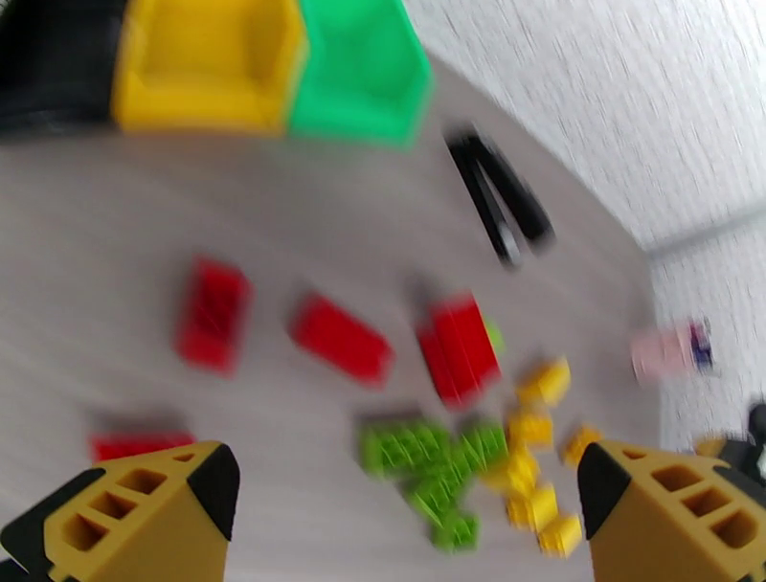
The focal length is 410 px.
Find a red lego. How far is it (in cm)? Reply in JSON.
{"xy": [326, 330], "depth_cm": 25.8}
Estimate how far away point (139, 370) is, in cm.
19.4
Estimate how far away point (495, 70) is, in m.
0.494
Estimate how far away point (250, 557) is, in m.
0.196
